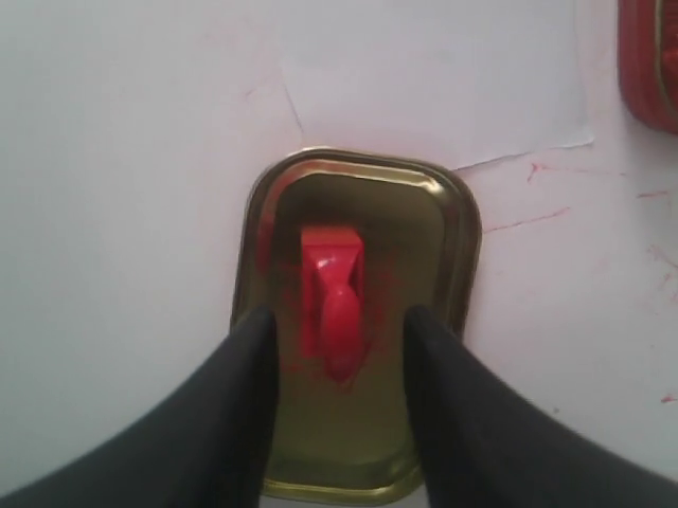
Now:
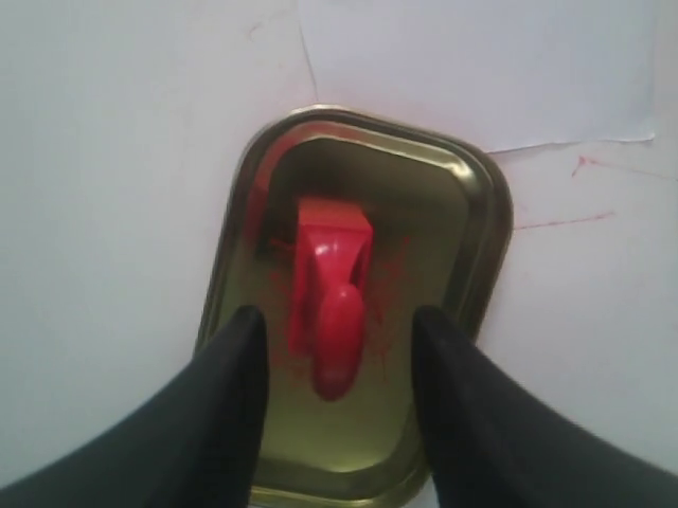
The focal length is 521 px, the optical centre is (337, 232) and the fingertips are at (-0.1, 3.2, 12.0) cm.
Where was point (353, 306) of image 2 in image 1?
[347, 300]
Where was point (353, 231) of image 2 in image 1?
[347, 246]
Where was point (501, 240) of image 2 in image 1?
[474, 243]
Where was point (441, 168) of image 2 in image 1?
[416, 187]
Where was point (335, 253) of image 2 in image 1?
[333, 265]
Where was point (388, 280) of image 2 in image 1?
[382, 288]
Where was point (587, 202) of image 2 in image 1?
[544, 202]
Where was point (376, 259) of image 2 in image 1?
[371, 272]
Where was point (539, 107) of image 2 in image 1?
[492, 127]
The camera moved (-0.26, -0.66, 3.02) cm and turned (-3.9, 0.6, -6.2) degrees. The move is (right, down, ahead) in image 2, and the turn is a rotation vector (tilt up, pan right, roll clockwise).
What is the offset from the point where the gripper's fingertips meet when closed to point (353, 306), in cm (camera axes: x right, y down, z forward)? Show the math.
In image 1: (347, 300)
Lens distortion: small
Corrected for the turn = (347, 300) rotated by (3.9, -0.6, 6.2) degrees = (336, 265)
Shift in y = 265 - 306 = -41 px
Pixels from centre = 265 - 232 = 33 px
Depth = (focal length * move down - pixels from centre * move ahead) / shift = (521 * (-0.66) - 33 * 3.02) / (-41) = (-343.86 - 99.66) / (-41) = -443.52 / (-41) = 10.8 cm
Right of the camera = (x - centre x) * depth / focal length = (353 - 337) * 10.8 / 521 = 0.3 cm
Down from the camera = (y - centre y) * depth / focal length = (306 - 232) * 10.8 / 521 = 1.5 cm
Offset = (right, down, depth) - fingertips = (0.3, 1.5, 10.8) - (-0.1, 3.2, 12.0) = (0.4, -1.7, -1.2) cm
Between the fingers? no
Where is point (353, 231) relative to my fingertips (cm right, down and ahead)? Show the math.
In image 1: (347, 246)
Lens distortion: small
Corrected for the turn = (347, 246) rotated by (3.9, -0.6, 6.2) degrees = (342, 211)
Shift in y = 211 - 231 = -20 px
Pixels from centre = 211 - 232 = -21 px
Depth = (focal length * move down - pixels from centre * move ahead) / shift = (521 * (-0.66) - (-21) * 3.02) / (-20) = (-343.86 - (-63.42)) / (-20) = -280.44 / (-20) = 14.0 cm
Right of the camera = (x - centre x) * depth / focal length = (353 - 337) * 14.0 / 521 = 0.4 cm
Down from the camera = (y - centre y) * depth / focal length = (231 - 232) * 14.0 / 521 = 0.0 cm
Offset = (right, down, depth) - fingertips = (0.4, 0.0, 14.0) - (-0.1, 3.2, 12.0) = (0.5, -3.2, 2.0) cm
Between the fingers? no
